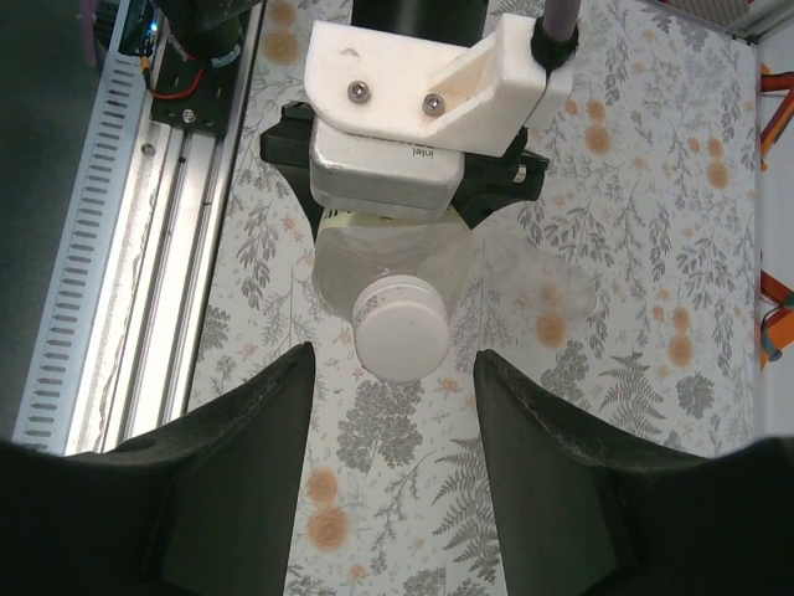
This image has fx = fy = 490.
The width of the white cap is 2.9 centimeters.
